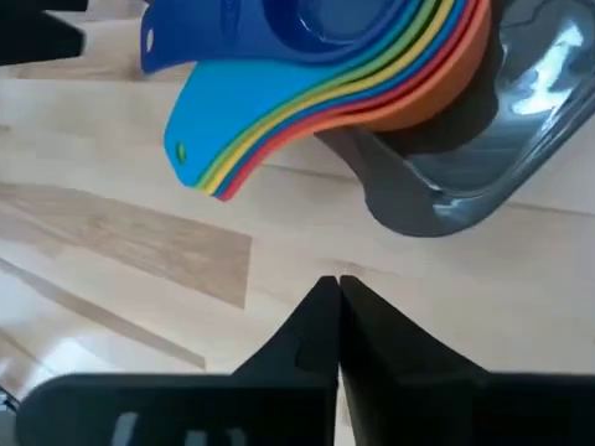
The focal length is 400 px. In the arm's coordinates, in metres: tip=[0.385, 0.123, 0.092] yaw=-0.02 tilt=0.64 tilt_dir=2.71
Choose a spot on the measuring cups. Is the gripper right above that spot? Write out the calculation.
Measuring cups: pixel (319, 87)
Spot straight below the gripper: (440, 247)
Offset right in the picture ≈ -0.022 m
Offset up in the picture ≈ 0.063 m
Picture right, in the arm's axes = (cos(yaw), sin(yaw)) = (cos(-0.02), sin(-0.02)) = (1.000, -0.020)
Picture up, in the arm's axes = (-sin(yaw), cos(yaw)) = (0.020, 1.000)
Move = offset right * picture right + offset up * picture up = -0.022 * (1.000, -0.020) + 0.063 * (0.020, 1.000) = (-0.021, 0.063) m
Target = tip + move = (0.385, 0.123) + (-0.021, 0.063) = (0.364, 0.186) m
Length of the move = sqrt((-0.021)^2 + 0.063^2) = 0.066 m
Lined up (within 0.02 m)? 0.066 >= 0.02, so no
